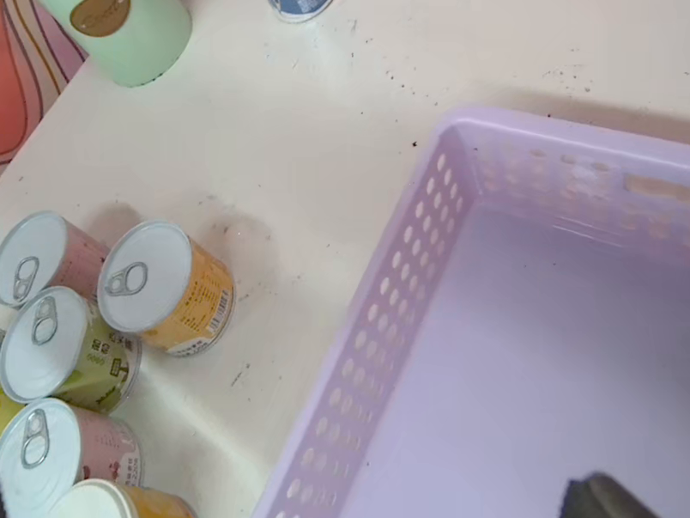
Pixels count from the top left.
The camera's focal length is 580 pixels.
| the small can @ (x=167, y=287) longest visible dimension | 0.095 meters. |
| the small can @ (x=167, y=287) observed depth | 0.382 meters. |
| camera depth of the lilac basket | 0.338 meters. |
